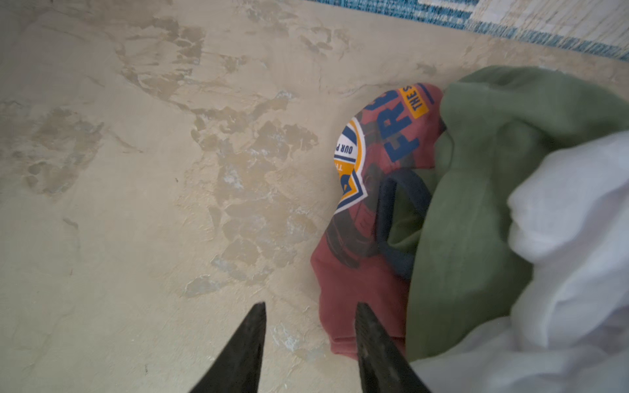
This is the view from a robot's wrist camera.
In this image, the spot at pixel x=257, y=109 is behind the spot at pixel x=323, y=241 by roughly 2.6 inches.
Looking through the camera, the spot at pixel x=103, y=43 is about 10.2 inches away.
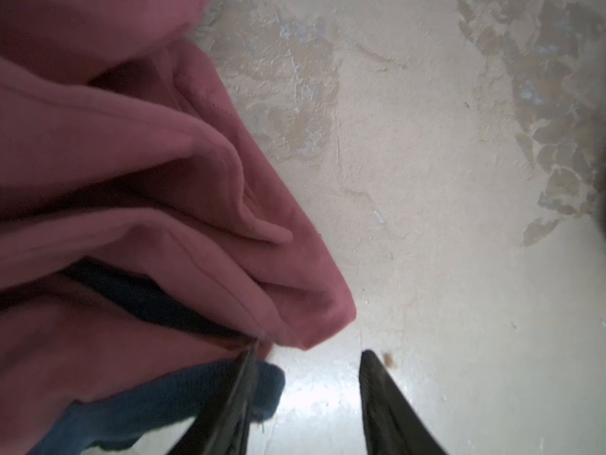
Looking through the camera, the spot at pixel x=355, y=204 is about 5.9 inches away.
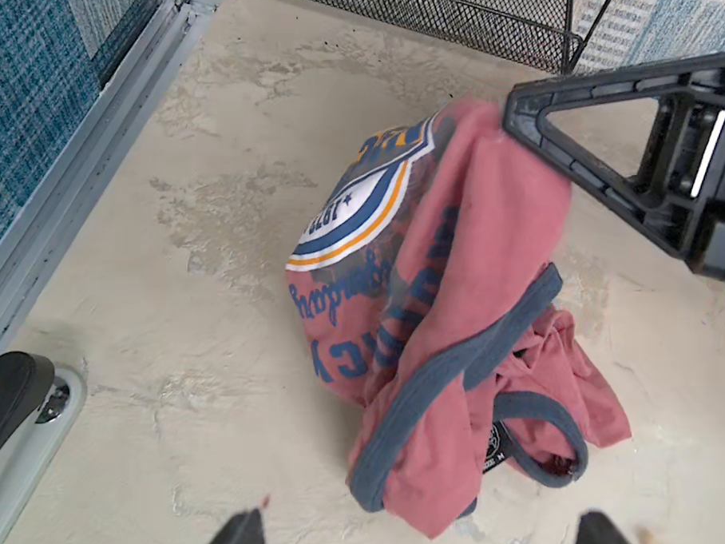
Looking through the camera, the spot at pixel x=447, y=378 is about 8.9 inches away.
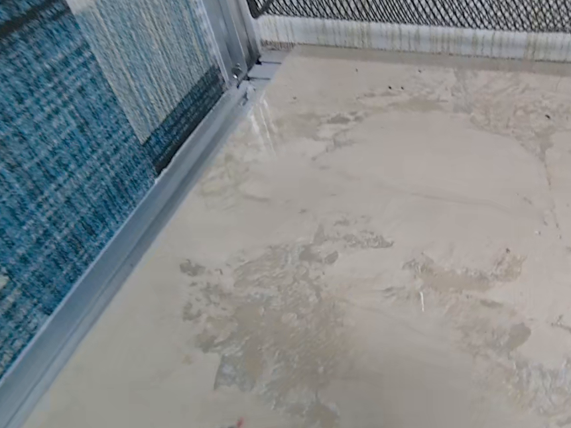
Looking through the camera, the spot at pixel x=112, y=218 is about 16.4 inches away.
